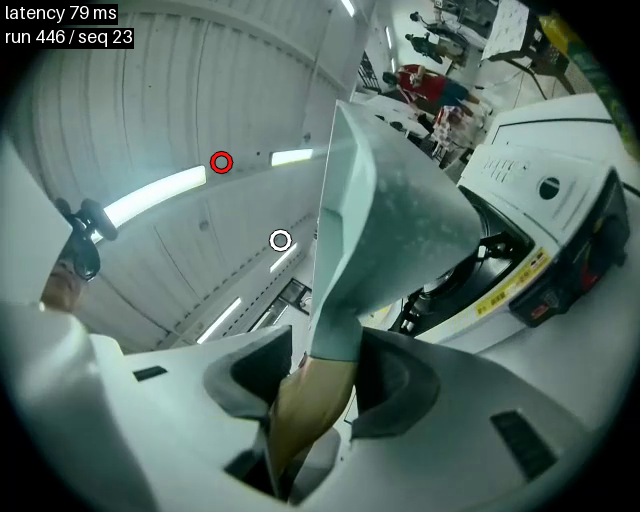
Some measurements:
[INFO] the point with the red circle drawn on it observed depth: 1.55 metres.
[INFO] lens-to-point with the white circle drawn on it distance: 3.83 metres.
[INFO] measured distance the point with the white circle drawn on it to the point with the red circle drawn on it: 2.44 metres.
